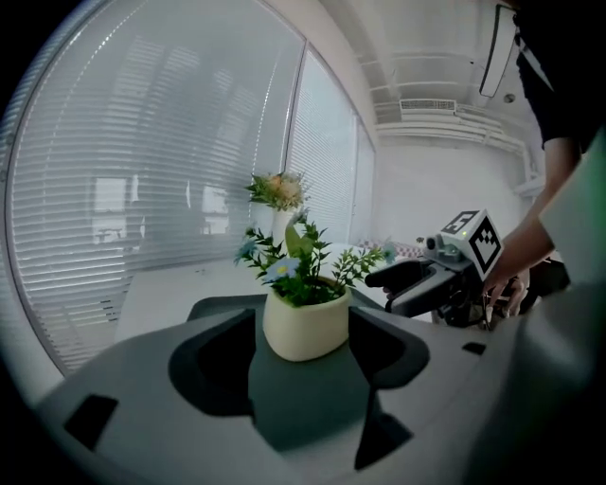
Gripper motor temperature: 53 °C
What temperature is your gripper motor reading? My gripper motor is reading 53 °C.
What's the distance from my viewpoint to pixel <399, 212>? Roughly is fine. 2.22 m
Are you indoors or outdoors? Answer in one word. Indoors
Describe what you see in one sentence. A cream pot of green leaves and pale blue flowers sits in front of my gripper jaws, with another flower arrangement behind it, windows with blinds on the left, and a person on the right holding a black gripper device with black-and-white square markers.
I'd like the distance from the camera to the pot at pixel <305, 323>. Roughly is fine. 0.14 m
